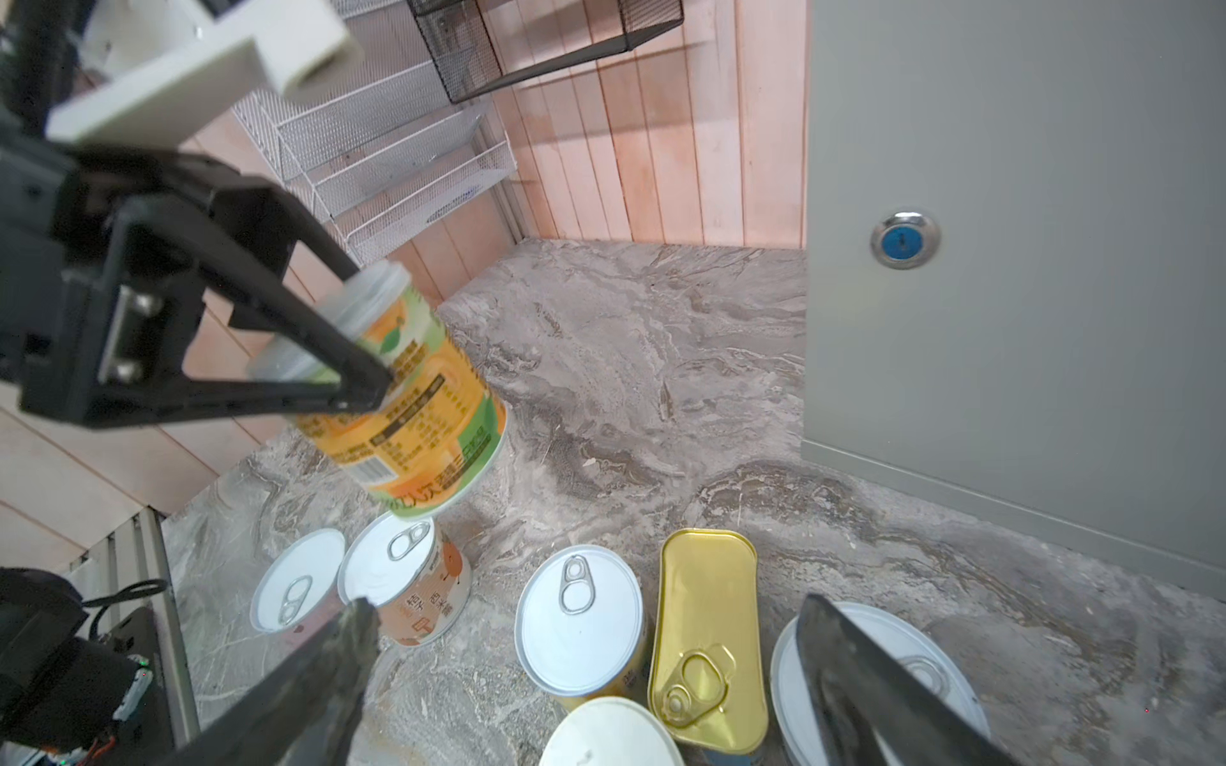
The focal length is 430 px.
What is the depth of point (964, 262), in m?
0.190
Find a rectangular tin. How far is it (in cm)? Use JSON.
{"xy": [706, 637], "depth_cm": 22.1}
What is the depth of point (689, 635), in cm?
22.4
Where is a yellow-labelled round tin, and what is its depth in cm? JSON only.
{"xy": [580, 616], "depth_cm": 23.7}
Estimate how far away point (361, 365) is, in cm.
15.1
